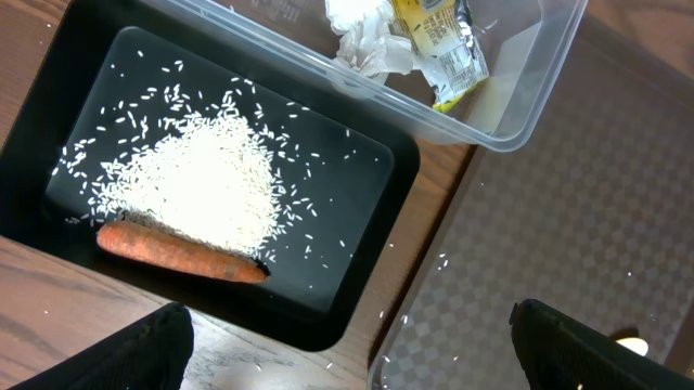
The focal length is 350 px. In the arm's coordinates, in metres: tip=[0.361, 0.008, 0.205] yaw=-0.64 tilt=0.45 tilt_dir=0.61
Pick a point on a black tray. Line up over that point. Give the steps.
Black tray: at (297, 309)
Where the gripper would land: (311, 227)
Offset right in the picture ~ -0.011 m
Offset up in the picture ~ -0.071 m
Picture right, in the arm's axes = (cos(yaw), sin(yaw)) = (cos(-0.64), sin(-0.64)) = (0.802, -0.597)
Picture up, in the arm's axes = (-sin(yaw), cos(yaw)) = (0.597, 0.802)
Move = offset right * picture right + offset up * picture up = -0.011 * (0.802, -0.597) + (-0.071) * (0.597, 0.802) = (-0.051, -0.050) m
Target = tip + move = (0.361, 0.008) + (-0.051, -0.050) = (0.310, -0.042) m
Length of the move = sqrt((-0.051)**2 + (-0.050)**2) = 0.071 m
Lined up already (within 0.02 m)? 0.071 >= 0.02, so no
